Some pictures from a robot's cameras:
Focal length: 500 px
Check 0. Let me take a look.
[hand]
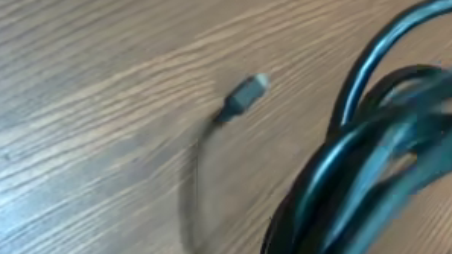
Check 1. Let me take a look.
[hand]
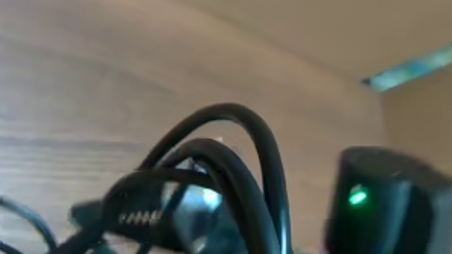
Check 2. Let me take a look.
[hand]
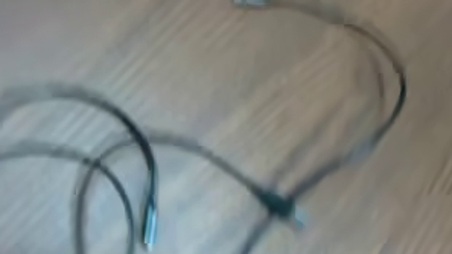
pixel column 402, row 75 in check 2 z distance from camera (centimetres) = 46
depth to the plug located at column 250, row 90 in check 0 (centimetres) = 50
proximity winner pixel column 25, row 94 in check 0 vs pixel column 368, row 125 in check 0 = pixel column 368, row 125 in check 0
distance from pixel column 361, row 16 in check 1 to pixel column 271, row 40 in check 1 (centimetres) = 17
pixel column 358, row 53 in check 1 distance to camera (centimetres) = 96
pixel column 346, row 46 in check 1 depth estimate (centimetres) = 94
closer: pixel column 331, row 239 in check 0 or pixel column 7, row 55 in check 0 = pixel column 331, row 239 in check 0
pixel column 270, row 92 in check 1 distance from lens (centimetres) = 87
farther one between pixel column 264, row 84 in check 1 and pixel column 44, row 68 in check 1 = pixel column 264, row 84 in check 1
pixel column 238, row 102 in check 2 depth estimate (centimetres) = 42
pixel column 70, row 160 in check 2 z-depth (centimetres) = 38
